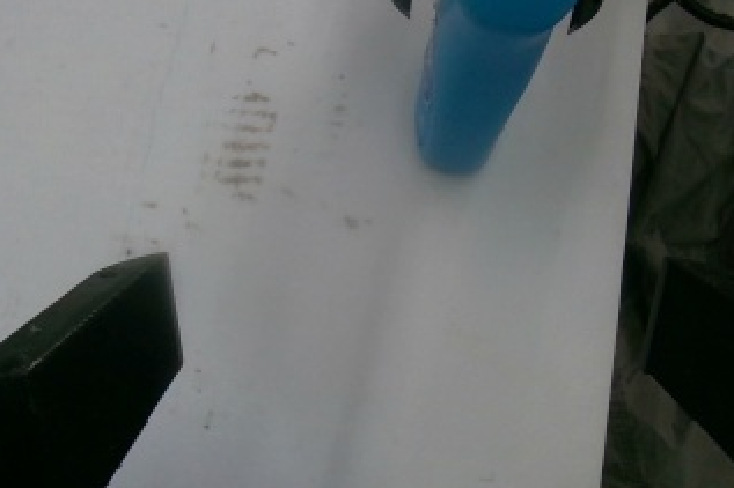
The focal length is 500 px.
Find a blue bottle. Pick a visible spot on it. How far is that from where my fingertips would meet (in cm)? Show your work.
Where the fingertips would meet: pixel (402, 290), depth ≈ 11.4 cm
Blue bottle: pixel (501, 15), depth ≈ 16.9 cm
Forward = object depth - fingertip depth = 16.9 - 11.4 = 5.5 cm
Right of the fingertips ≈ 3.8 cm
Down from the fingertips ≈ -9.0 cm
Straight-line distance = sqrt(forward^2 + right^2 + down^2) = sqrt(5.5^2 + 3.8^2 + (-9.0)^2) = 11.2 cm
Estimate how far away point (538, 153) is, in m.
0.309
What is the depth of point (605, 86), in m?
0.315
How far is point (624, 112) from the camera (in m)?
0.312
